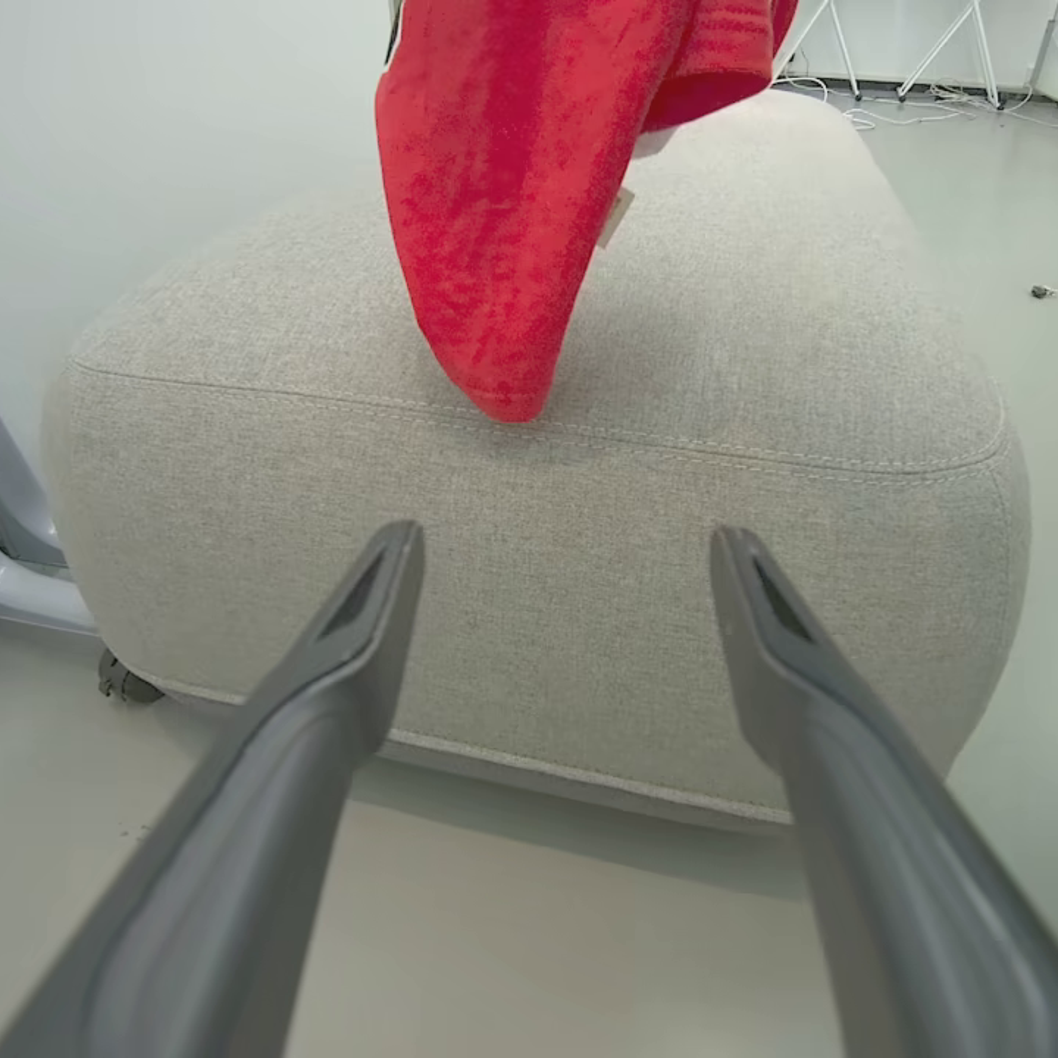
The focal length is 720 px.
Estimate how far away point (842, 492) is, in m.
0.313
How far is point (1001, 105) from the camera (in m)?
2.817
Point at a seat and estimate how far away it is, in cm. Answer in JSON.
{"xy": [542, 589], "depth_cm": 34.4}
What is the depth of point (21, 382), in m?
0.644
